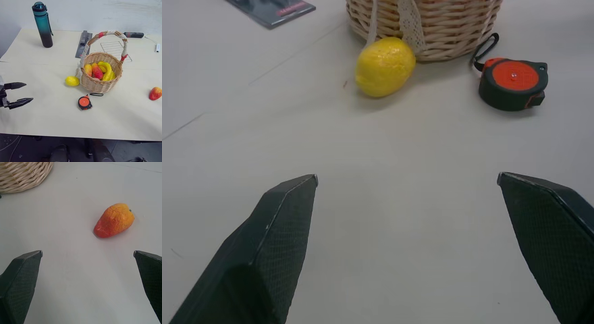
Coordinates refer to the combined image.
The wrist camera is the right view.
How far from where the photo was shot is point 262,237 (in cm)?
6.0

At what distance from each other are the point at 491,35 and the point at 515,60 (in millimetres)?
70

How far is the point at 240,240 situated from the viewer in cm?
6.0

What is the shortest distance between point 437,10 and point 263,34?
26.6 centimetres

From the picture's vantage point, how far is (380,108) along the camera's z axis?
0.289m

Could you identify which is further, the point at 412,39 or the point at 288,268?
the point at 412,39

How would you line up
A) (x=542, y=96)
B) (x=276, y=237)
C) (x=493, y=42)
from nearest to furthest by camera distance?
1. (x=276, y=237)
2. (x=542, y=96)
3. (x=493, y=42)

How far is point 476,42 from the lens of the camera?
1.010 feet

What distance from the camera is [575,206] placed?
2.64 inches

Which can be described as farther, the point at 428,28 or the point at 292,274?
the point at 428,28

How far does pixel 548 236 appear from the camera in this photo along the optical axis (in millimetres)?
72

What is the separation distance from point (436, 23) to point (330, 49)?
15.2cm

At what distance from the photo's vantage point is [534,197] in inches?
3.12

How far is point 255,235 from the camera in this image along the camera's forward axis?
0.061m

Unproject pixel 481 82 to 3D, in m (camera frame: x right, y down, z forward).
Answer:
(0.110, -0.085, 0.280)

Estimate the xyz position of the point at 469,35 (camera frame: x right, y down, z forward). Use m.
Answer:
(0.103, -0.143, 0.294)

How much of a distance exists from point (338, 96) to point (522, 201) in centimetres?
25.2

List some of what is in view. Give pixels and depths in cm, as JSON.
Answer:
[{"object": "lemon", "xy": [385, 65], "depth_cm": 25.6}]
